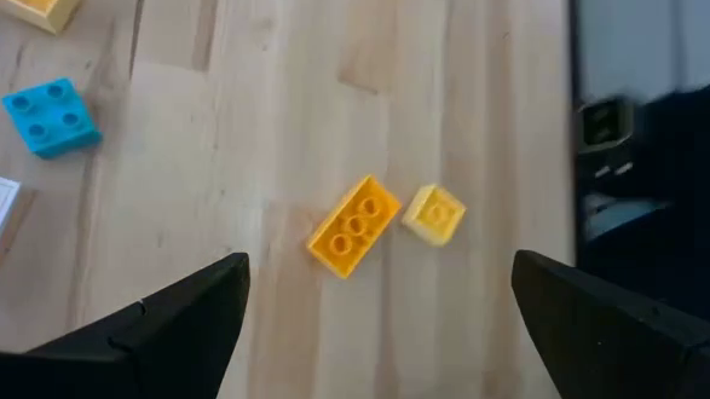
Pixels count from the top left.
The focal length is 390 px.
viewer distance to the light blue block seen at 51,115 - 20.1cm
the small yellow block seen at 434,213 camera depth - 28.2cm
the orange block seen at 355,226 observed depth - 25.9cm
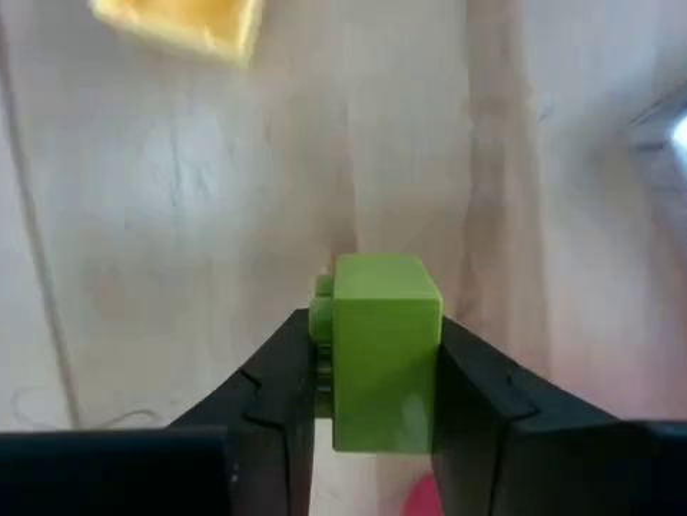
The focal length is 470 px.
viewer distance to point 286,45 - 12.0cm
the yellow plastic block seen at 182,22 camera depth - 9.6cm
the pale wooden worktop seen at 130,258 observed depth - 12.5cm
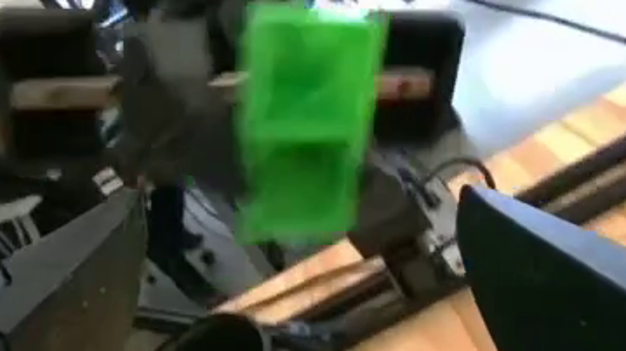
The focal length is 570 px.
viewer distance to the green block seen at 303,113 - 14.8cm
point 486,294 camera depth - 10.1cm
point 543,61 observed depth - 269.7cm
